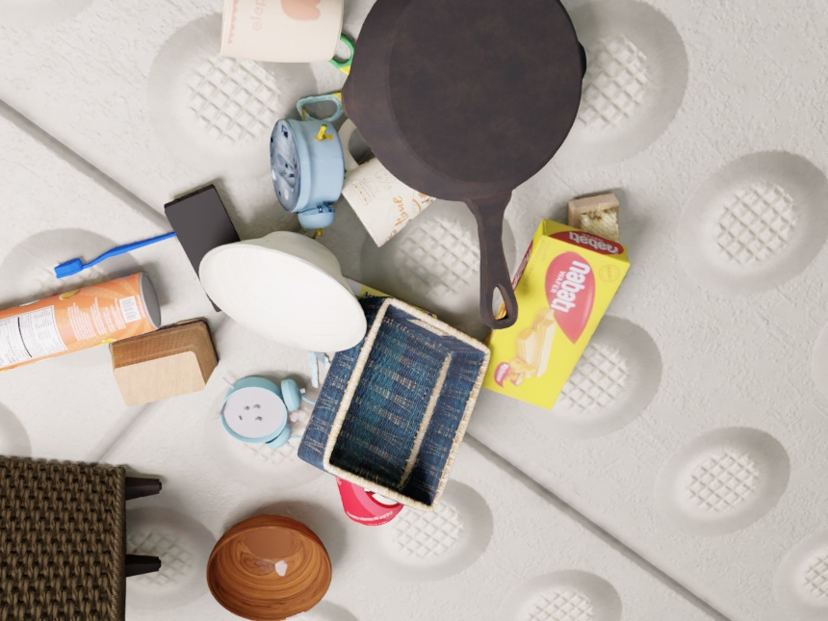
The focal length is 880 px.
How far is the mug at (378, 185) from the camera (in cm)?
87.0
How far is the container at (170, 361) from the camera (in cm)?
95.0
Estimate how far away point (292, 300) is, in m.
0.855
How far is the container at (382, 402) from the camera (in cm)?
92.2
